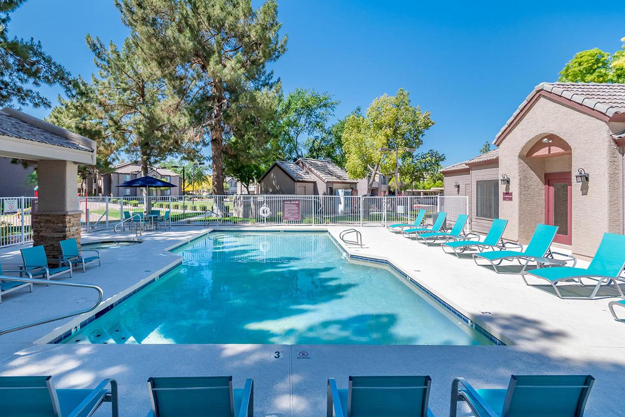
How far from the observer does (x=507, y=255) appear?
25.5ft

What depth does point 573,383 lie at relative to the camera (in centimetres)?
193

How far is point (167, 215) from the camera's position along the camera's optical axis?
1827 centimetres

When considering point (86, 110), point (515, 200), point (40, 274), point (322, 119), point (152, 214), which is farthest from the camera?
point (322, 119)

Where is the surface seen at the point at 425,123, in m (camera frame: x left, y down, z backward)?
(-8.08, -6.05, -24.29)

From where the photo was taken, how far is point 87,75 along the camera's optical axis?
23.6 m

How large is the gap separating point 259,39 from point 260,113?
16.1ft

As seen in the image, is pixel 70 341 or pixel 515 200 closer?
pixel 70 341

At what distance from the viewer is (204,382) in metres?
1.88

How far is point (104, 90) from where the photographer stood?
22.6 m

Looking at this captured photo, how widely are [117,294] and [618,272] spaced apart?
8793 mm

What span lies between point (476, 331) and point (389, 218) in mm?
15609

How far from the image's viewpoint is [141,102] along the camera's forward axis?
78.7ft

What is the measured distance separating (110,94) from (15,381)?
83.4 ft

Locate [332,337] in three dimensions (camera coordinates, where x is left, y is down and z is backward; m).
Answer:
(-0.31, 2.00, -5.28)

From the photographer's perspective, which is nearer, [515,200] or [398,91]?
[515,200]

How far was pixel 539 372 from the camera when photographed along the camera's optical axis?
348 centimetres

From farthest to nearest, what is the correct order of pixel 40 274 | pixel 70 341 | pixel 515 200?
pixel 515 200
pixel 40 274
pixel 70 341

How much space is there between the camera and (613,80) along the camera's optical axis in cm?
2536

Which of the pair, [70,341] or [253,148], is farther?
[253,148]

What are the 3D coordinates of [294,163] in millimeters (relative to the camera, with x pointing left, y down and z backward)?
(1723, -4190, -31901)

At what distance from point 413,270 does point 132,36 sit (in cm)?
2272

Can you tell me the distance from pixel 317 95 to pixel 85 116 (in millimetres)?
29174
